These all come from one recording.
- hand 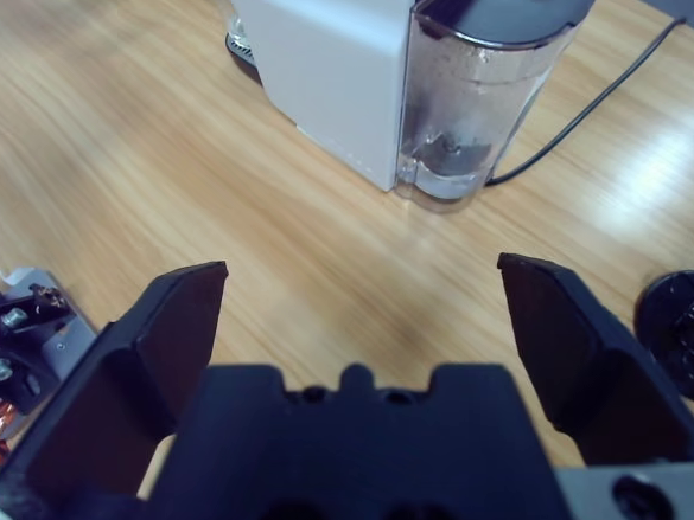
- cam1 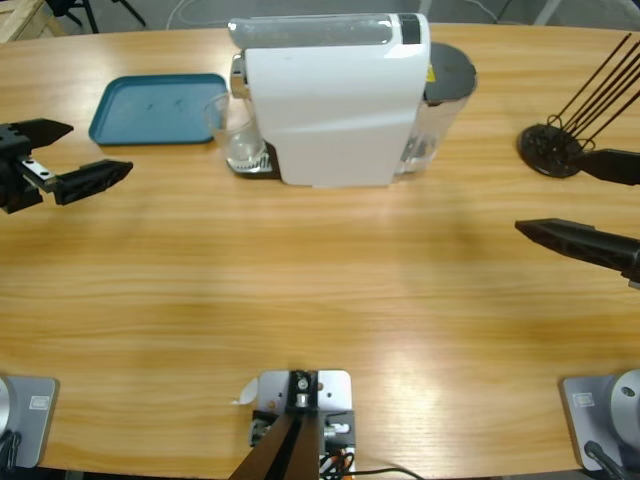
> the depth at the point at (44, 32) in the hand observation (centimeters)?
47.7 cm
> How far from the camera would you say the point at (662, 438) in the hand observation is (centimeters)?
5.7 cm
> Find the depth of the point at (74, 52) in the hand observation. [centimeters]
45.4 cm
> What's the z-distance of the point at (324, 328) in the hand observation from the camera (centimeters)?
29.5 cm
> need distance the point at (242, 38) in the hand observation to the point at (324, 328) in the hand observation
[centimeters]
33.3 cm
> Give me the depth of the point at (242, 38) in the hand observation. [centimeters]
40.2 cm
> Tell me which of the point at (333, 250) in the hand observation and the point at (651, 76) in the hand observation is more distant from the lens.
the point at (651, 76) in the hand observation
